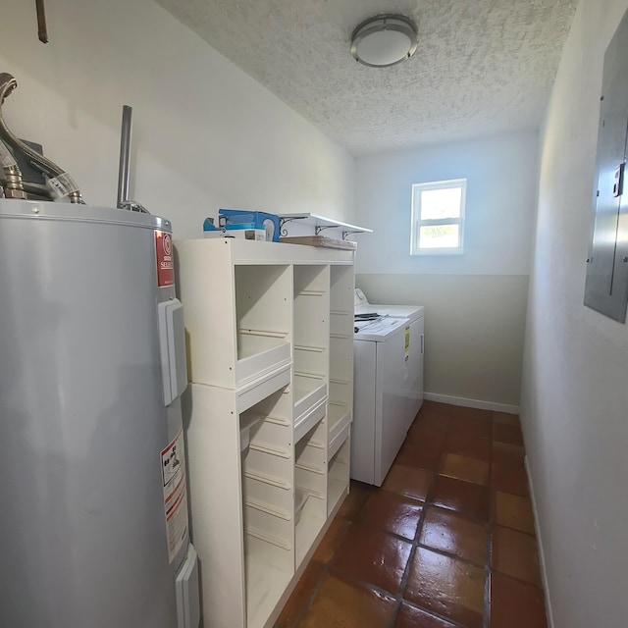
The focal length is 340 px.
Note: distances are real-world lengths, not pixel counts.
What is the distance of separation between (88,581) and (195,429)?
17.7 inches

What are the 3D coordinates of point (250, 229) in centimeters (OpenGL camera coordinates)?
(-24, 32, -126)

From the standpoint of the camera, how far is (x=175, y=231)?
1478 millimetres

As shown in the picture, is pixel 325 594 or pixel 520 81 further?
pixel 520 81

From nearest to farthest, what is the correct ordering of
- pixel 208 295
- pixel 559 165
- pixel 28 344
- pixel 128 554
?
pixel 28 344 → pixel 128 554 → pixel 208 295 → pixel 559 165

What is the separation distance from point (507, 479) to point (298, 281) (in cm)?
189

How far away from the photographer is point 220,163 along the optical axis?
5.57 ft

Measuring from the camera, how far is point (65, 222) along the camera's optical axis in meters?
0.66

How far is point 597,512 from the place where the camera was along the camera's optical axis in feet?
2.80

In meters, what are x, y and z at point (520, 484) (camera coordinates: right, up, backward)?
(1.31, -1.08, -2.13)

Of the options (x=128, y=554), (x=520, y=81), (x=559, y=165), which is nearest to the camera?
(x=128, y=554)

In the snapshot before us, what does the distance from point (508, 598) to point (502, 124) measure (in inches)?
119

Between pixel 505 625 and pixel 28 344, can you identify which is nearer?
pixel 28 344

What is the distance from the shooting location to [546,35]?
1.57 meters

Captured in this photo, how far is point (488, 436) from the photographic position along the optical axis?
271 centimetres

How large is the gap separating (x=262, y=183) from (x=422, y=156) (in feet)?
6.18

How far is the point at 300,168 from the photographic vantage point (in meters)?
2.44

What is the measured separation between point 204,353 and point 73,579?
59 cm

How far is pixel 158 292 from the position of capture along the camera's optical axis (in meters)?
0.84

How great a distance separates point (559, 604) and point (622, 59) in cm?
165

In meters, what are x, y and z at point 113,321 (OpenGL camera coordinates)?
(-0.44, -0.02, -0.74)

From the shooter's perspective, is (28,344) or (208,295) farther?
(208,295)

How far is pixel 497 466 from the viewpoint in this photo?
2.32 metres
